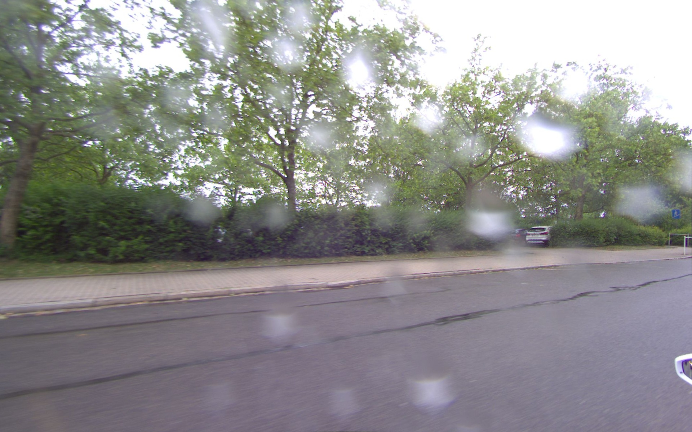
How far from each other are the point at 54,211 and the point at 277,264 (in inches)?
292

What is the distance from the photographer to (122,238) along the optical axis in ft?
37.0

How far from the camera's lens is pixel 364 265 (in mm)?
12252

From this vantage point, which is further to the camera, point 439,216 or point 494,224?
point 494,224

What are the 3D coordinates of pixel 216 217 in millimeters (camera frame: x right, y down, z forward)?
(-4811, -39, 12874)

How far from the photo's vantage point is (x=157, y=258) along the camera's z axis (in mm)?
11880

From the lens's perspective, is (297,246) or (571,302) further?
(297,246)

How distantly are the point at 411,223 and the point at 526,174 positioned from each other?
46.7 feet

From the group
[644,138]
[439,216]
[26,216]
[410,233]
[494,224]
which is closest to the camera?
[26,216]

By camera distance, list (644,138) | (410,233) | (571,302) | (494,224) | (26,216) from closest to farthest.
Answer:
1. (571,302)
2. (26,216)
3. (410,233)
4. (494,224)
5. (644,138)

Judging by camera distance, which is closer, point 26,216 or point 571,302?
point 571,302

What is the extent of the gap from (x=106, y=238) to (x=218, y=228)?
3.50 meters

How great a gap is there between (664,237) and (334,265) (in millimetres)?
32648

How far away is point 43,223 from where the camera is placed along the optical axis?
11.8 metres

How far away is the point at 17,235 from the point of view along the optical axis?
10883 millimetres

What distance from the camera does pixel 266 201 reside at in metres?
13.7

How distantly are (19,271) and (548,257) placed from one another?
18.9 metres

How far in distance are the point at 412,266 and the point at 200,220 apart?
25.1 feet

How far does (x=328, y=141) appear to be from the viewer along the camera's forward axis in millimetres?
11993

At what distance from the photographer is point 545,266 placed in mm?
13841

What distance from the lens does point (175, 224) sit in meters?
11.9

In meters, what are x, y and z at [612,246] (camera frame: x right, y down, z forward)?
(16.99, 1.73, 22.83)

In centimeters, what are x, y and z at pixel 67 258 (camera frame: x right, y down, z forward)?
(-921, 125, 1161)
